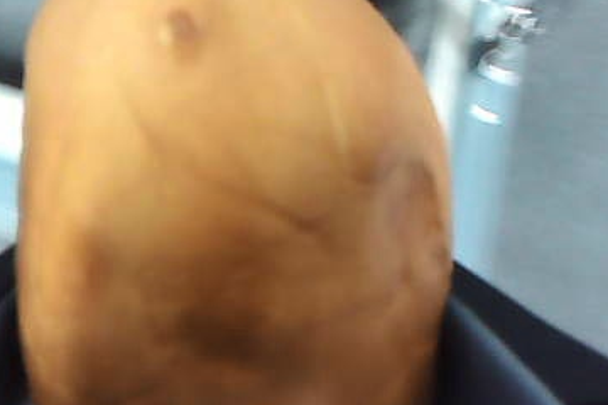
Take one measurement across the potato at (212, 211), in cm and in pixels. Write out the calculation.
Physical span ≈ 5.2 cm
Opposite edges: (21, 211), (450, 211)
Span in pixels = 450 - 21 = 429 px
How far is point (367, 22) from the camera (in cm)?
9.2
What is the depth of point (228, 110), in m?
0.08
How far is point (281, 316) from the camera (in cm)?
8.0
